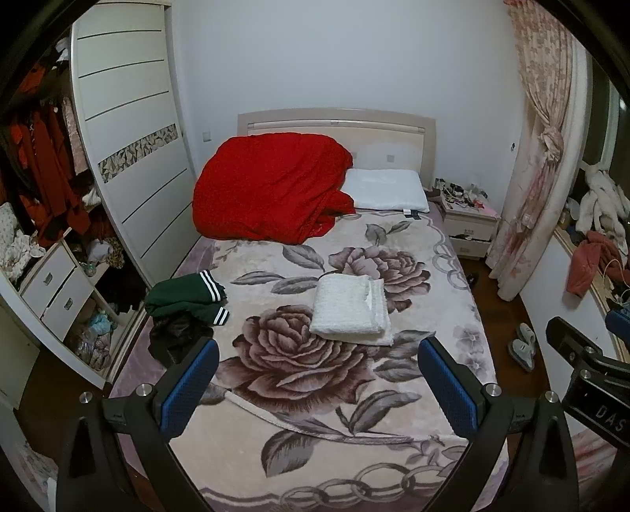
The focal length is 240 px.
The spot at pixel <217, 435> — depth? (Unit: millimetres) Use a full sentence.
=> Looking through the camera, the spot at pixel <217, 435> is about 541 millimetres away.
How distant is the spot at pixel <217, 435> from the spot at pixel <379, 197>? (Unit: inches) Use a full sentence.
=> The segment joining the spot at pixel <379, 197> and the spot at pixel <217, 435> has a length of 54.5 inches.
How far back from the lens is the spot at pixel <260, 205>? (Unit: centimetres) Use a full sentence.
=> From where the picture was taken, the spot at pixel <260, 205> is about 113.5 centimetres away.
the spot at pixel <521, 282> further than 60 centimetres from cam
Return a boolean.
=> true
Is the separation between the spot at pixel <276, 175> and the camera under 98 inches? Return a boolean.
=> true
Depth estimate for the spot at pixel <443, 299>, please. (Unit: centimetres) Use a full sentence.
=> Looking through the camera, the spot at pixel <443, 299> is about 88.6 centimetres away.
